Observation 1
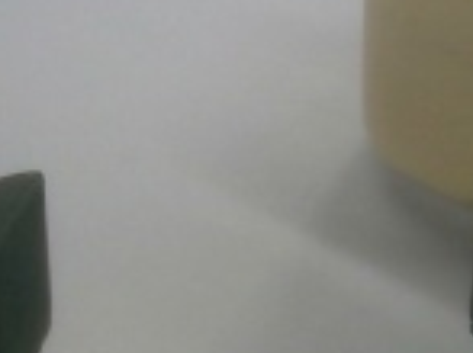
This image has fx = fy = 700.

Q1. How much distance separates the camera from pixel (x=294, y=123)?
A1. about 0.245 m

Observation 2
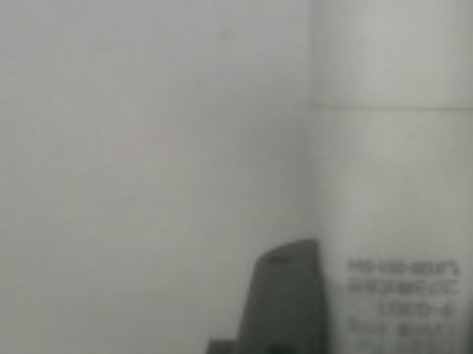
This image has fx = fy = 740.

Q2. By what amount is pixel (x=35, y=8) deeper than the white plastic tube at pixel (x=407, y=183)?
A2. about 0.079 m

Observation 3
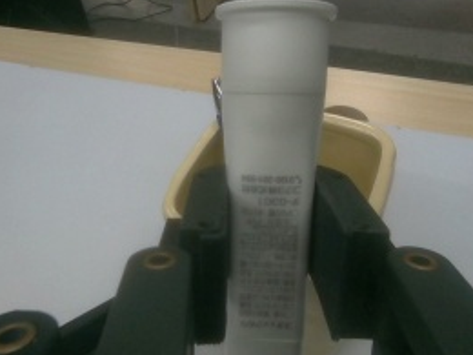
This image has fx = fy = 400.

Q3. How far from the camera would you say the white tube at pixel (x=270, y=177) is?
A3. about 0.084 m

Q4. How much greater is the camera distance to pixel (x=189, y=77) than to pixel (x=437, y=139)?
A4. about 0.116 m

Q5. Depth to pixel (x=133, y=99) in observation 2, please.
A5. about 0.151 m

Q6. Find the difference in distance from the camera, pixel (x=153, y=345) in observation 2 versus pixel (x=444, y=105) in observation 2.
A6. about 0.063 m

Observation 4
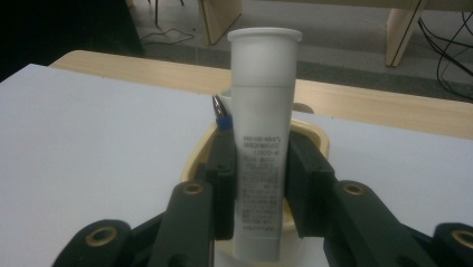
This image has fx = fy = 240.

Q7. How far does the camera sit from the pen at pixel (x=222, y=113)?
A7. about 0.172 m

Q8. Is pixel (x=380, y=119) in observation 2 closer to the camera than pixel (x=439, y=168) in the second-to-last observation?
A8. yes

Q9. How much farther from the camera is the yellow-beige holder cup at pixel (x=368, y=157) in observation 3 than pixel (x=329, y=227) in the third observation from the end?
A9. 0.098 m

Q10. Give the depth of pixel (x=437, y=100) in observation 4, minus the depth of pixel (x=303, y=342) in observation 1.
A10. 0.158 m

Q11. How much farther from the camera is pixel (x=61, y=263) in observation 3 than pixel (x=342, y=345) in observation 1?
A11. 0.079 m

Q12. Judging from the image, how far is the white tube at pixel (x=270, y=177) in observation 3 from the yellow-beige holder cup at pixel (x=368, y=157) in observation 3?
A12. about 0.113 m

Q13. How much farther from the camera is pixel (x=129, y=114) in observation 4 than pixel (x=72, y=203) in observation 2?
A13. 0.215 m

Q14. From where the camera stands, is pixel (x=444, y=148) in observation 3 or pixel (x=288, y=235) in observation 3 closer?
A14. pixel (x=288, y=235) in observation 3

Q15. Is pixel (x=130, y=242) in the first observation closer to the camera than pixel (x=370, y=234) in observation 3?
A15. no

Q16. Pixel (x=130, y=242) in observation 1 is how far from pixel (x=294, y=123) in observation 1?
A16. about 0.070 m

